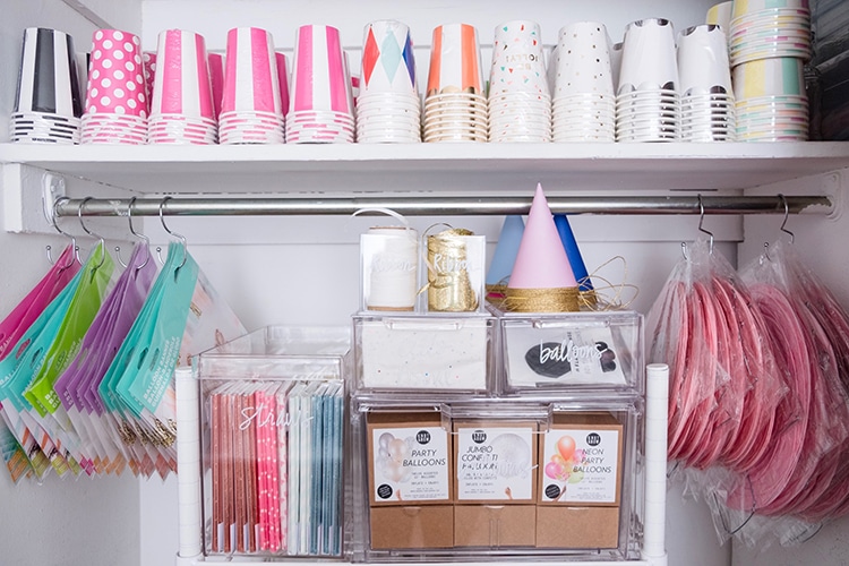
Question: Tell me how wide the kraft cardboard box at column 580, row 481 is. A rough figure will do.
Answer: 9 cm

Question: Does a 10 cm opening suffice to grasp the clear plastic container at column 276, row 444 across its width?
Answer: nope

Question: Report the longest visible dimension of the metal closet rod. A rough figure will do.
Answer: 96 cm

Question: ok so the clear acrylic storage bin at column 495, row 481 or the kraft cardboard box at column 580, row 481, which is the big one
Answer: the clear acrylic storage bin

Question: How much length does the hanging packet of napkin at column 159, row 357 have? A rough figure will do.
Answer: 25 cm

